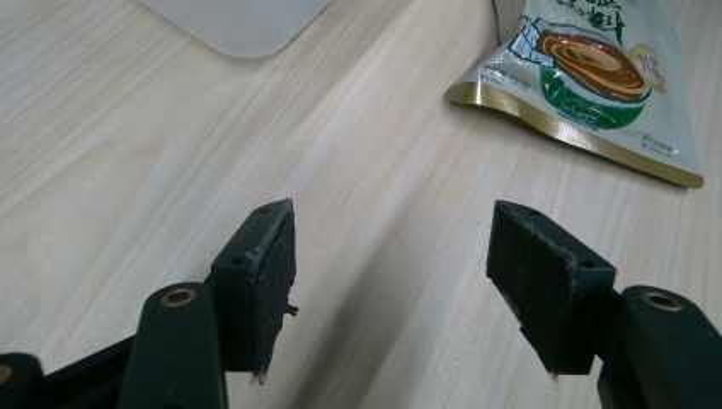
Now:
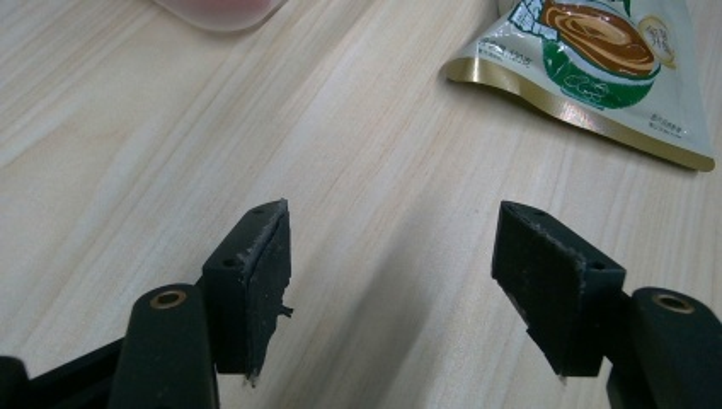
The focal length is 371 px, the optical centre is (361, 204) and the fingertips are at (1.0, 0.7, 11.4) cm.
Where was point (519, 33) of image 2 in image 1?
[518, 61]
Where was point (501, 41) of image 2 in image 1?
[501, 67]
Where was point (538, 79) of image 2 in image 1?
[537, 102]
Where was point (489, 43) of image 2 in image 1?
[490, 69]
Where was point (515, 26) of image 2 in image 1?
[514, 54]
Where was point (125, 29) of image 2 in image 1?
[160, 56]
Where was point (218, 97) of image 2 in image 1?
[243, 117]
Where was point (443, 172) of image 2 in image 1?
[448, 187]
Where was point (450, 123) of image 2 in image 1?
[454, 142]
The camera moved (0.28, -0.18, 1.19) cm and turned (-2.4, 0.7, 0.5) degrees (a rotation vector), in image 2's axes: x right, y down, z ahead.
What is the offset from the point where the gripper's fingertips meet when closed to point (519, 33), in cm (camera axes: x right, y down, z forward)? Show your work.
In image 1: (518, 61)
Lens distortion: small
Without the rotation = (518, 61) rotated by (2.4, -0.7, -0.5) degrees = (514, 42)
Parallax in y = 42 - 33 = 9 px, too small to triangulate
Depth by eye ≈ 15.0 cm
Right of the camera = (x - centre x) * depth / focal length = (519 - 361) * 15.0 / 371 = 6.4 cm
Down from the camera = (y - centre y) * depth / focal length = (33 - 204) * 15.0 / 371 = -6.9 cm
Offset = (right, down, depth) - fingertips = (6.4, -6.9, 15.0) - (1.0, 0.7, 11.4) = (5.4, -7.6, 3.6) cm
Is that point where the fingertips would close? no
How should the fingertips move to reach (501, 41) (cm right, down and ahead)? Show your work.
In image 1: (501, 67)
Lens distortion: small
Without the rotation = (501, 67) rotated by (2.4, -0.7, -0.5) degrees = (497, 49)
Parallax in y = 49 - 41 = 8 px, too small to triangulate
Depth by eye ≈ 14.9 cm
Right of the camera = (x - centre x) * depth / focal length = (501 - 361) * 14.9 / 371 = 5.6 cm
Down from the camera = (y - centre y) * depth / focal length = (41 - 204) * 14.9 / 371 = -6.5 cm
Offset = (right, down, depth) - fingertips = (5.6, -6.5, 14.9) - (1.0, 0.7, 11.4) = (4.6, -7.2, 3.5) cm
Is that point where the fingertips would close? no
